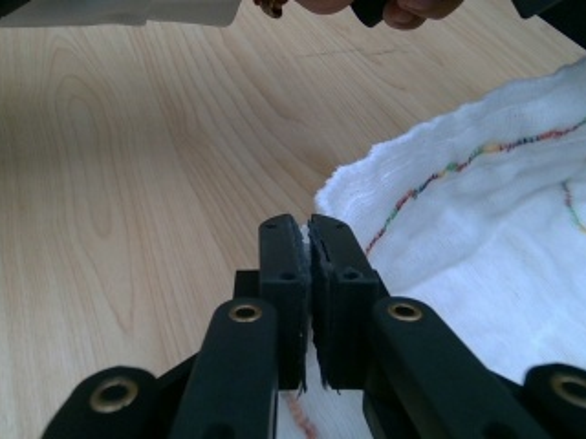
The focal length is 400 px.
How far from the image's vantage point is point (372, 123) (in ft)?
0.89

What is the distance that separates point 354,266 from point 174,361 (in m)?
0.11

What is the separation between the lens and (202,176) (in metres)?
0.21

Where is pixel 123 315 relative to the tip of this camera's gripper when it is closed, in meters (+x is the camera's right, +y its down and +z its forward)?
(-0.072, 0.034, 0.049)

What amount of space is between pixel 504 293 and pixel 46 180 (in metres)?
0.24

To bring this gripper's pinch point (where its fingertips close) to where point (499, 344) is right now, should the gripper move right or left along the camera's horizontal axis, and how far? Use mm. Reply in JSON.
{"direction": "right", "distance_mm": 94}

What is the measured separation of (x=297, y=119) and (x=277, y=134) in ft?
0.07

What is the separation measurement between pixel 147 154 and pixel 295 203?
0.283 ft

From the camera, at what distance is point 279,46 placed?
0.31 meters

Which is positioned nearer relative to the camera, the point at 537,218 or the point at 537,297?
the point at 537,297

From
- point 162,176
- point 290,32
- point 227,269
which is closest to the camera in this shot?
point 227,269

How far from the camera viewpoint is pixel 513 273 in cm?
21.5

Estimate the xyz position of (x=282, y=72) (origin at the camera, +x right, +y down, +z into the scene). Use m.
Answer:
(-0.008, -0.106, 0.286)

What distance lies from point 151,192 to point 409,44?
0.867 feet

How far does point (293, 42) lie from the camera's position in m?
0.31

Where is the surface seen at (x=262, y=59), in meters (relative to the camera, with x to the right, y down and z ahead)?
(-0.022, -0.118, 0.290)

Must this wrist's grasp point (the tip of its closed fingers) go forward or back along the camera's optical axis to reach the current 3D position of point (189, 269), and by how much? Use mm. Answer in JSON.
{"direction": "forward", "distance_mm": 68}

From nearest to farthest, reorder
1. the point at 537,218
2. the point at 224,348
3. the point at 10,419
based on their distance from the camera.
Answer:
the point at 224,348
the point at 10,419
the point at 537,218

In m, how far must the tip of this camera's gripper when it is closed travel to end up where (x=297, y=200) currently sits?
0.11

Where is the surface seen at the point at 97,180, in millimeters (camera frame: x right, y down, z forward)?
(-100, -20, 199)

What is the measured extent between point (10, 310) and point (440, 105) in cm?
29.5

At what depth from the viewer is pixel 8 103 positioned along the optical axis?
215mm

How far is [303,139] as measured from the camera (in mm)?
248

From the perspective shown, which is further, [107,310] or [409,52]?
[409,52]

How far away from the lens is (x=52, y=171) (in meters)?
0.20

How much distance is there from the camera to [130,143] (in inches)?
8.56

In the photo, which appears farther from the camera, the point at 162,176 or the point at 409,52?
the point at 409,52
